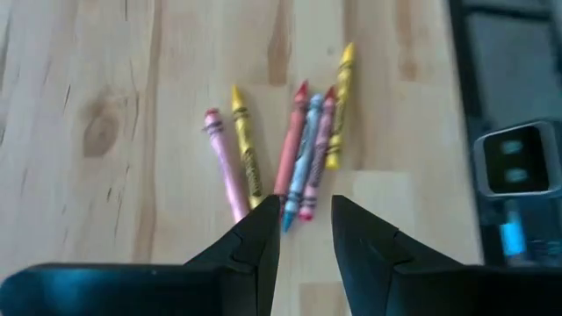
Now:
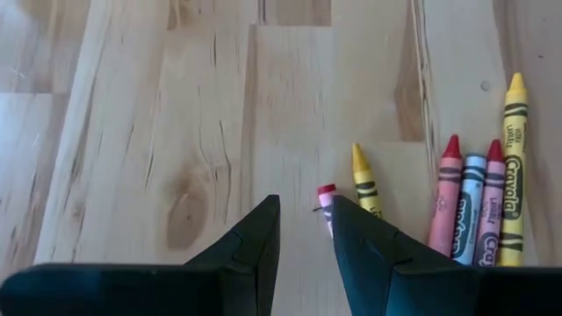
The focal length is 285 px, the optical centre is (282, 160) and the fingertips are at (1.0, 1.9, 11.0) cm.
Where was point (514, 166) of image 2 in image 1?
[341, 101]
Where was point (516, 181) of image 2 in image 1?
[341, 111]
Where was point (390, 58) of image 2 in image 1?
[267, 24]
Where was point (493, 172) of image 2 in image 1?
[328, 105]
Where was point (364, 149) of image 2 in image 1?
[241, 88]
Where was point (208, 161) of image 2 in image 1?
[119, 92]
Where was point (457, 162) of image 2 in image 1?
[304, 98]
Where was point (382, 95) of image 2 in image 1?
[258, 50]
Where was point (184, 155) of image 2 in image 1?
[98, 86]
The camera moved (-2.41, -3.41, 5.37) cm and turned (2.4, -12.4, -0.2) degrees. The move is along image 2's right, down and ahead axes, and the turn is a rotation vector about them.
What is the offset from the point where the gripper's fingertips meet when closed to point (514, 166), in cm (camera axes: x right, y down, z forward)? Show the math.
Match in image 1: (341, 101)
Lens distortion: small
Without the rotation = (341, 101) rotated by (-2.4, 12.4, 0.2) degrees = (409, 110)
Parallax in x = 409 − 514 = -105 px
Pixels from centre = 409 − 282 = 127 px
Depth = (focal length × move right − pixels from centre × move ahead) ÷ parallax = (285 × (-2.41) − 127 × 5.37) ÷ (-105) = (-686.85 − 681.99) ÷ (-105) = -1368.84 ÷ (-105) = 13.0 cm
Right of the camera = (x − centre x) × depth ÷ focal length = (514 − 282) × 13.0 ÷ 285 = 10.6 cm
Down from the camera = (y − centre y) × depth ÷ focal length = (166 − 160) × 13.0 ÷ 285 = 0.3 cm
Offset = (right, down, depth) − fingertips = (10.6, 0.3, 13.0) − (1.0, 1.9, 11.0) = (9.6, -1.6, 2.0) cm
Between the fingers? no
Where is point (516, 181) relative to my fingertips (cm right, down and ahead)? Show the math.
Match in image 1: (341, 111)
Lens distortion: small
Without the rotation = (341, 111) rotated by (-2.4, 12.4, 0.2) degrees = (409, 120)
Parallax in x = 409 − 516 = -107 px
Pixels from centre = 409 − 282 = 127 px
Depth = (focal length × move right − pixels from centre × move ahead) ÷ parallax = (285 × (-2.41) − 127 × 5.37) ÷ (-107) = (-686.85 − 681.99) ÷ (-107) = -1368.84 ÷ (-107) = 12.8 cm
Right of the camera ≈ 10.7 cm
Down from the camera ≈ 1.0 cm
Offset = (right, down, depth) − fingertips = (10.7, 1.0, 12.8) − (1.0, 1.9, 11.0) = (9.7, -0.9, 1.8) cm
Between the fingers? no
